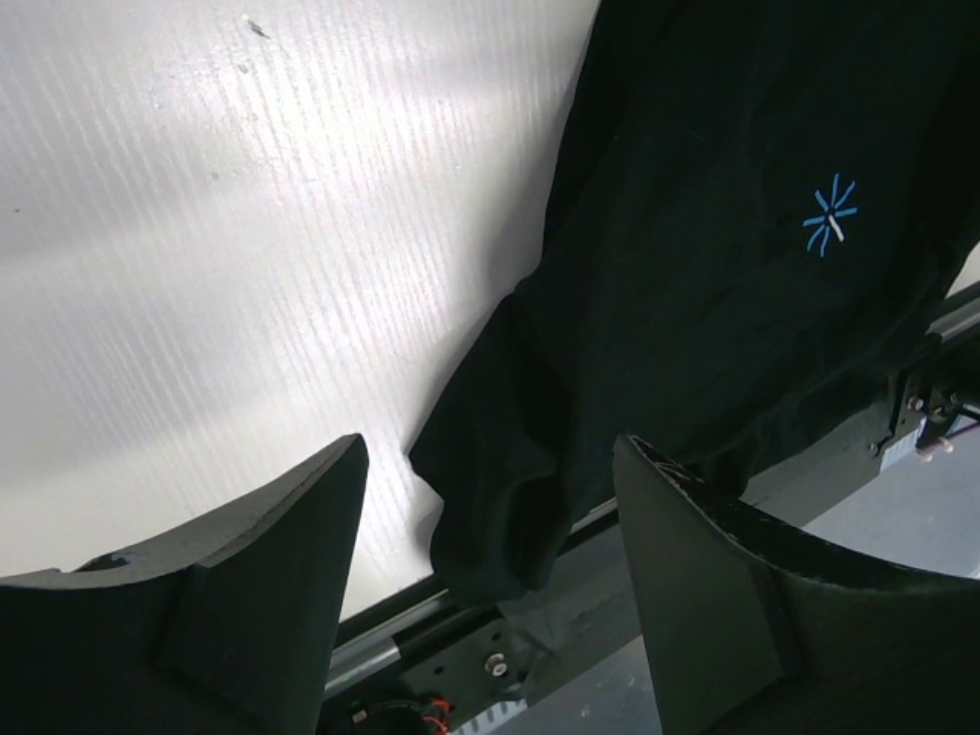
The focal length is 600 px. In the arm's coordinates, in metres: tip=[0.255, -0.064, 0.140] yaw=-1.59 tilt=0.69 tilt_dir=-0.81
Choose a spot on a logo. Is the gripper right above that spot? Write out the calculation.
Logo: pixel (830, 215)
Going straight down, the gripper lands at: (337, 311)
Gap right in the picture ≈ 0.324 m
Gap up in the picture ≈ 0.015 m
Picture right, in the arm's axes = (cos(yaw), sin(yaw)) = (cos(-1.59), sin(-1.59)) = (-0.019, -1.000)
Picture up, in the arm's axes = (-sin(yaw), cos(yaw)) = (1.000, -0.019)
Move = gap right × picture right + gap up × picture up = 0.324 × (-0.019, -1.000) + 0.015 × (1.000, -0.019) = (0.009, -0.324) m
Target = tip + move = (0.255, -0.064) + (0.009, -0.324) = (0.264, -0.388) m
Distance to move = √(0.009² + (-0.324)²) = 0.324 m
Lined up (within 0.02 m)? 0.324 ≥ 0.02, so no
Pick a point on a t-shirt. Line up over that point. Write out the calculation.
T-shirt: pixel (720, 276)
Going straight down, the gripper lands at: (337, 311)
Gap right in the picture ≈ 0.213 m
Gap up in the picture ≈ -0.009 m, after correcting for the viewing angle (in raw pixels, the point is above the landing spot)
Picture right, in the arm's axes = (cos(yaw), sin(yaw)) = (cos(-1.59), sin(-1.59)) = (-0.019, -1.000)
Picture up, in the arm's axes = (-sin(yaw), cos(yaw)) = (1.000, -0.019)
Move = gap right × picture right + gap up × picture up = 0.213 × (-0.019, -1.000) + (-0.009) × (1.000, -0.019) = (-0.013, -0.213) m
Target = tip + move = (0.255, -0.064) + (-0.013, -0.213) = (0.242, -0.277) m
Distance to move = √((-0.013)² + (-0.213)²) = 0.213 m
Lined up before moving (within 0.02 m)? 0.213 ≥ 0.02, so no
